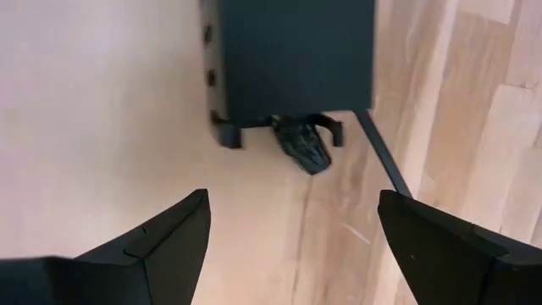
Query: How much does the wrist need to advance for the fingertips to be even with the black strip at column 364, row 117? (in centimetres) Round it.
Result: 6
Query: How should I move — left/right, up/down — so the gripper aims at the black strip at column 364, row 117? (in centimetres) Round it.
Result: right: 4 / up: 2
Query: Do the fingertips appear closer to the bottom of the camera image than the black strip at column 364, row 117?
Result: yes
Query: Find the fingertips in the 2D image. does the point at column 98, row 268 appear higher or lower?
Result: lower
